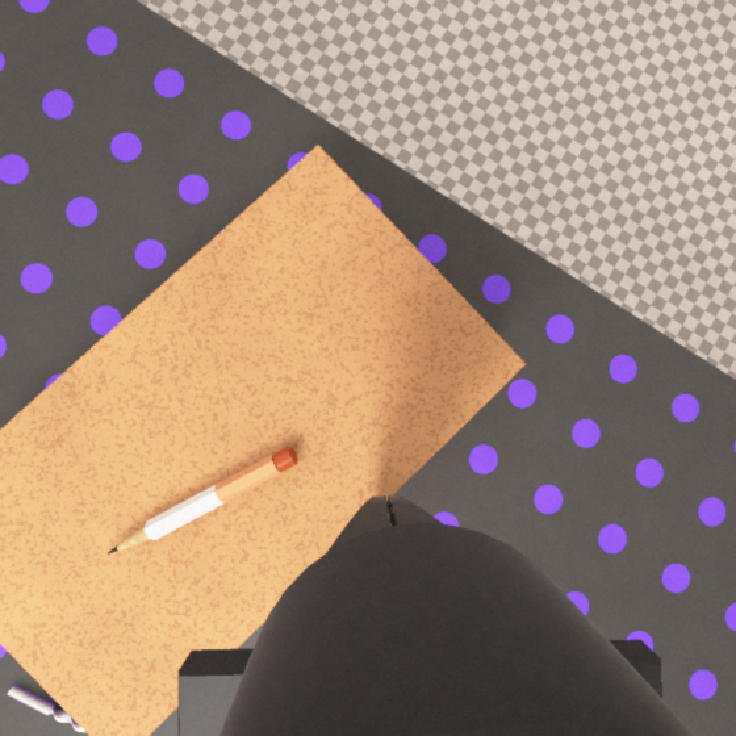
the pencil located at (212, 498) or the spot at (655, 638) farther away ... the spot at (655, 638)
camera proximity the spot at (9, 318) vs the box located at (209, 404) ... the box located at (209, 404)
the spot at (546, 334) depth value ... 23.6 centimetres
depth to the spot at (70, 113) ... 22.6 centimetres
